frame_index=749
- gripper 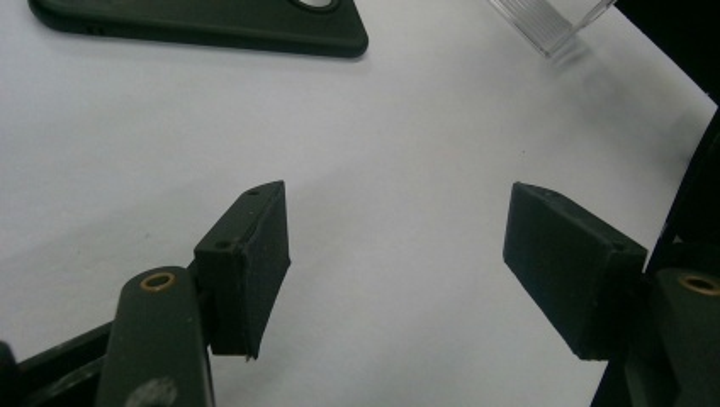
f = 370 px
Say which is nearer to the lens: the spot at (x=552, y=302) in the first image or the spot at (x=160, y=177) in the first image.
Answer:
The spot at (x=552, y=302) in the first image.
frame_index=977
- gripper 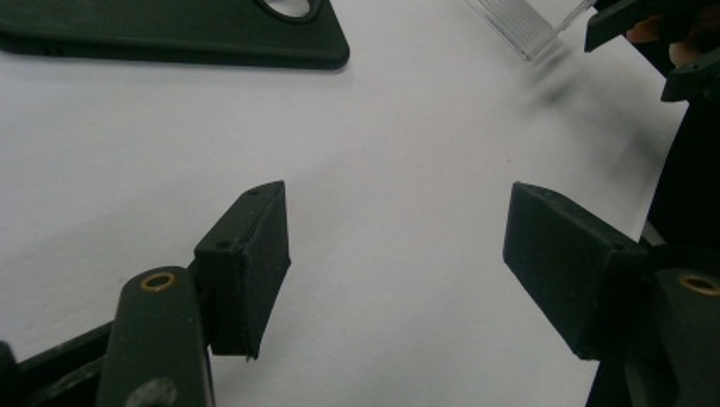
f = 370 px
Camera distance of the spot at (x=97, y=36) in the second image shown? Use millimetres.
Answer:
155 mm.
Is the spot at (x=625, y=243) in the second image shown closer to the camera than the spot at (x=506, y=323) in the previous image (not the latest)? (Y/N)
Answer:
Y.
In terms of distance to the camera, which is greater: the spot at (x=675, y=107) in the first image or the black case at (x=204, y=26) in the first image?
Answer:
The spot at (x=675, y=107) in the first image.
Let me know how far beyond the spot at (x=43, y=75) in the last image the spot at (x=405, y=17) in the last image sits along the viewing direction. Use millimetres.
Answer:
128 mm.
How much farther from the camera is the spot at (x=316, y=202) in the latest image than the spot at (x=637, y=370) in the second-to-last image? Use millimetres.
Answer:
109 mm.
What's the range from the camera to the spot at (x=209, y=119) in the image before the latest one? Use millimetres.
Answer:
171 mm.
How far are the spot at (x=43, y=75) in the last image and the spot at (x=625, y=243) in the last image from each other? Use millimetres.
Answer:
205 mm.
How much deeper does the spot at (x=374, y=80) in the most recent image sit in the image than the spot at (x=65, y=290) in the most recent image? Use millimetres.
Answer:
110 mm.
